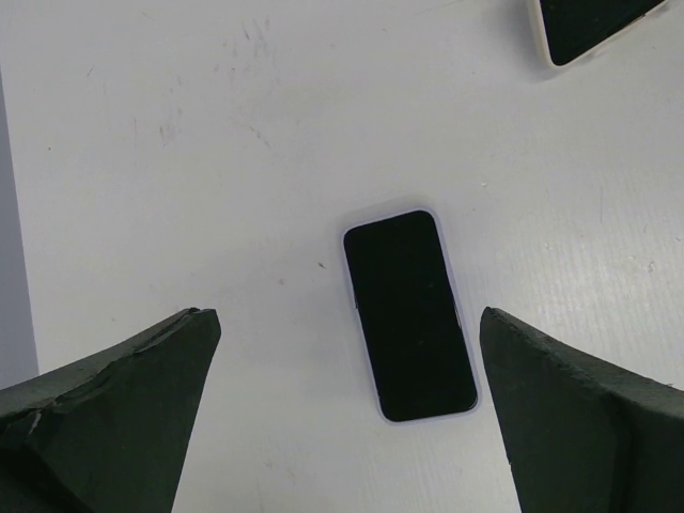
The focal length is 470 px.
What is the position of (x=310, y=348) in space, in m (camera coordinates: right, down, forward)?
(-0.025, 0.073, 0.367)

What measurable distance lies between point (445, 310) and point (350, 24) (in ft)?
0.779

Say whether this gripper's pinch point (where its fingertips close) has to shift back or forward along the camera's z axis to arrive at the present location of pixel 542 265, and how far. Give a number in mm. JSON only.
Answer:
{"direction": "forward", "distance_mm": 171}

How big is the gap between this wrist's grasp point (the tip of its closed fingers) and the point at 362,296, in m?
0.197

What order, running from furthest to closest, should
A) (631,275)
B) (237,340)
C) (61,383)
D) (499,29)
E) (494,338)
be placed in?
(237,340), (499,29), (631,275), (494,338), (61,383)

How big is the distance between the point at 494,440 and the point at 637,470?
28.2cm

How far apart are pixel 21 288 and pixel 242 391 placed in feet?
0.846

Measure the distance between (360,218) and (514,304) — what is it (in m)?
0.129

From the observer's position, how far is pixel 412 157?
351 mm

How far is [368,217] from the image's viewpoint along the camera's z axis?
1.176 feet

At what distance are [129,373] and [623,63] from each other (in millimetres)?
357

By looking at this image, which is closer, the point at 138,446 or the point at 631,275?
the point at 138,446

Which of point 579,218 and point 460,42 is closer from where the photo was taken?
point 579,218

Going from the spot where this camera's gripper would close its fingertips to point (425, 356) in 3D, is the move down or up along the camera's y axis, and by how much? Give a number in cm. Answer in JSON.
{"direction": "down", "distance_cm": 5.1}

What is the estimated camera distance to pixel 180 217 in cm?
40.8

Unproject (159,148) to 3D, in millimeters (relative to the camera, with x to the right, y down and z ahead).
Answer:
(-163, -97, 418)

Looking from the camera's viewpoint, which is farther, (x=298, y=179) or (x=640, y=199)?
(x=298, y=179)

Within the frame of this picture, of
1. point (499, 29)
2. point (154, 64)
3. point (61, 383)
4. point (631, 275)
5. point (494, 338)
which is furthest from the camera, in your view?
point (154, 64)

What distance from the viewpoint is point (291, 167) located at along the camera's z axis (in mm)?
380

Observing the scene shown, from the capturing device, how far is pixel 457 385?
32.3cm

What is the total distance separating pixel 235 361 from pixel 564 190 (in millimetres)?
285

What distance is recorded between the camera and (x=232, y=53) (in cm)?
40.1

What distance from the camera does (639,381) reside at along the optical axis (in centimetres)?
8.7

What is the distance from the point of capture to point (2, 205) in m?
0.466

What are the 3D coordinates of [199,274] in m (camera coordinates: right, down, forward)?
(-0.122, 0.015, 0.400)

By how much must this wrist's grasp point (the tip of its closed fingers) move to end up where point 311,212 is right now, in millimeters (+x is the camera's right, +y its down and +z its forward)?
(-25, -55, 223)

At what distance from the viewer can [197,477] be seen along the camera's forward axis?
0.391 m
